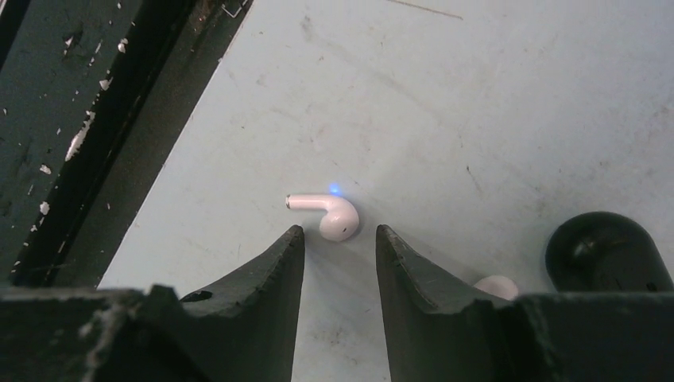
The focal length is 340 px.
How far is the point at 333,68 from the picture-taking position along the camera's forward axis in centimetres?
13.9

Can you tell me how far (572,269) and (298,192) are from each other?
0.379 ft

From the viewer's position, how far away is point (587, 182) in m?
0.146

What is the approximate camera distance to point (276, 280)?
0.291 feet

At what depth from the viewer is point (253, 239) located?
0.154 metres

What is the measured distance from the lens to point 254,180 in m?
0.149

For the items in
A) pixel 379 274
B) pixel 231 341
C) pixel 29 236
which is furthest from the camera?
pixel 29 236

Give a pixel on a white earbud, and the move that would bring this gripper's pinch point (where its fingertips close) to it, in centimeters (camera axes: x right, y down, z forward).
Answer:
(342,217), offset (0.2, -0.7, -0.3)

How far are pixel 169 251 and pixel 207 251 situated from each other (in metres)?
0.017

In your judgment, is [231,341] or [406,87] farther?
[406,87]

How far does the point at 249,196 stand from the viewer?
0.493 ft

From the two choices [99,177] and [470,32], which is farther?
[99,177]

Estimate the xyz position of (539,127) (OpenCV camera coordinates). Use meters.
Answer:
(0.083, -0.027, 0.142)

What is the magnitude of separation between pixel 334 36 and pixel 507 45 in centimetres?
7.0

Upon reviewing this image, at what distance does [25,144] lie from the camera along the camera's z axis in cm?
14.6

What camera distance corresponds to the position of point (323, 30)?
13.7cm

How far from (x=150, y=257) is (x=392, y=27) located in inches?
5.74

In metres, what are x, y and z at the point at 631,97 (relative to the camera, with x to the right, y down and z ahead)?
(0.120, -0.039, 0.139)

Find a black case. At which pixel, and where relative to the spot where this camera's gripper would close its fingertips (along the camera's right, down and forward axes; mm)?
(608, 251), offset (103, 5, -20)
